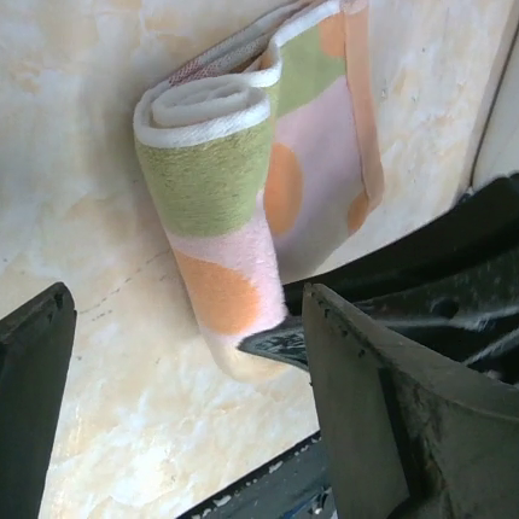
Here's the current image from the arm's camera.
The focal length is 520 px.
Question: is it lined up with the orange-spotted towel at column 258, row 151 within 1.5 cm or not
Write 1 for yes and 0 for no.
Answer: 0

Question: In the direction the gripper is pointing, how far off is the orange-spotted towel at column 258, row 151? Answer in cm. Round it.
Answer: 4 cm

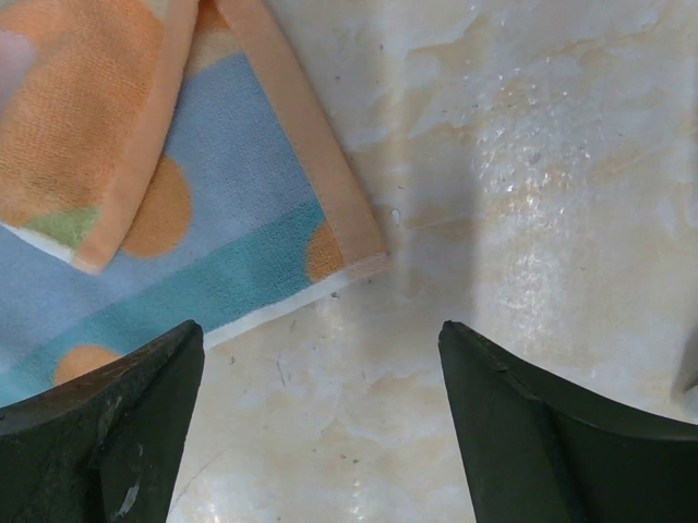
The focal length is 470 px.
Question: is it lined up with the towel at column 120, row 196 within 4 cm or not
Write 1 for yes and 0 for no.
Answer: 0

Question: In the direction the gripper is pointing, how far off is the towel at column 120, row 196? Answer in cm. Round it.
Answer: 6 cm

